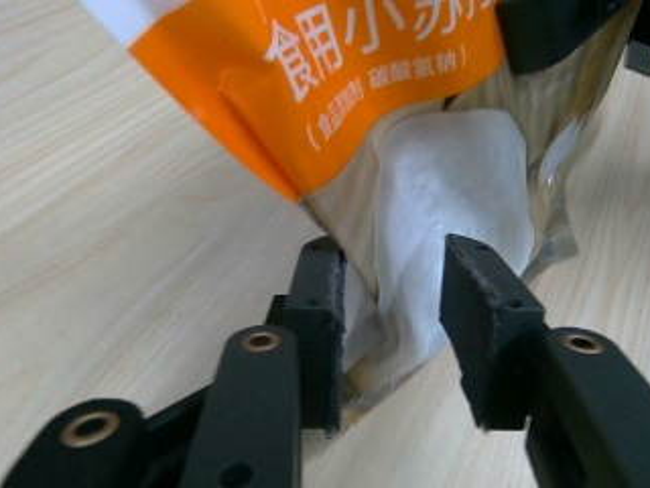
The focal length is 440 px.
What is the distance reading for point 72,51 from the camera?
245 millimetres

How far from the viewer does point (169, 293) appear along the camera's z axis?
16.9cm

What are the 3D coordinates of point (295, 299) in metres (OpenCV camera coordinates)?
(-0.005, 0.010, 0.078)

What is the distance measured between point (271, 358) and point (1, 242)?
157mm

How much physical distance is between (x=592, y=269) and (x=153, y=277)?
19.2 cm

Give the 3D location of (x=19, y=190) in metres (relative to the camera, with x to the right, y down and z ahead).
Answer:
(-0.125, -0.022, 0.189)

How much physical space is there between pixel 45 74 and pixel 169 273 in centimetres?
14.0

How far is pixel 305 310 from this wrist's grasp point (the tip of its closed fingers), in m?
0.043

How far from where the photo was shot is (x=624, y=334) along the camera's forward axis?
17.9 cm

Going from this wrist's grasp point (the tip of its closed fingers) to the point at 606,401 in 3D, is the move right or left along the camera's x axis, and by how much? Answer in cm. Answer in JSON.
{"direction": "right", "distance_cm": 1.9}

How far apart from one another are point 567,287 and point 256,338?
16.8cm

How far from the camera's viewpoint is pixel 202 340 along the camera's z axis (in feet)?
0.525

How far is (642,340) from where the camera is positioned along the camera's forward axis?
0.584ft

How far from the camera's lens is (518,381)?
75 millimetres

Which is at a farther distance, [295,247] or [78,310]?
[295,247]

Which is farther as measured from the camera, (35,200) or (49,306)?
(35,200)

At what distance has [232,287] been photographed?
17.3 centimetres

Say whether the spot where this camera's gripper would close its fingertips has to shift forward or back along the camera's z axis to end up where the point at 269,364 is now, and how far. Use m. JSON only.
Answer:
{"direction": "back", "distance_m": 0.047}

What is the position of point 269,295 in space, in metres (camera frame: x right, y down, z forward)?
(-0.021, 0.020, 0.173)

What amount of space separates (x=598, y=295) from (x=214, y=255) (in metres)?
0.168

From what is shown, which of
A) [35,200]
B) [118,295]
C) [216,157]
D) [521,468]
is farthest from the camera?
[216,157]

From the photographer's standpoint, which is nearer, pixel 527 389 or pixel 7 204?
pixel 527 389

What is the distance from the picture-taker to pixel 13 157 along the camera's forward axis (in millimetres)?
199

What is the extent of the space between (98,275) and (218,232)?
0.153ft

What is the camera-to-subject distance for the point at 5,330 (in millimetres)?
156

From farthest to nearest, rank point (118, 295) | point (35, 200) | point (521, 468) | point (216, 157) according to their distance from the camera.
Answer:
point (216, 157) → point (35, 200) → point (118, 295) → point (521, 468)

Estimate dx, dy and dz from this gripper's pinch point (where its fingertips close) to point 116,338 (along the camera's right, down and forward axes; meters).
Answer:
(-0.089, 0.025, 0.045)
